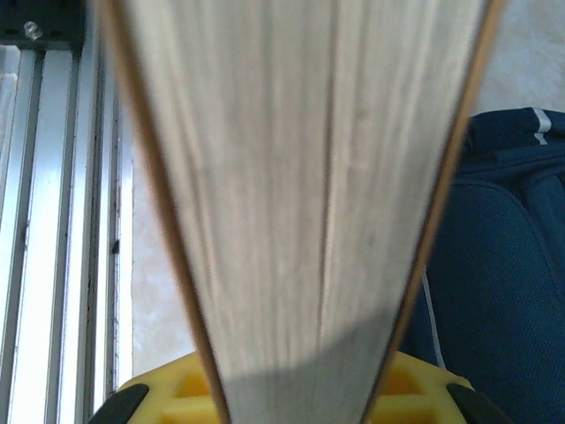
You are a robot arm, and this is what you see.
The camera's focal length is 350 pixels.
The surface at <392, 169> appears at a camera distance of 4.4 centimetres.
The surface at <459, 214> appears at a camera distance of 25.5 centimetres.
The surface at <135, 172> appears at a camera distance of 28.2 centimetres.
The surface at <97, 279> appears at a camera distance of 25.7 centimetres.
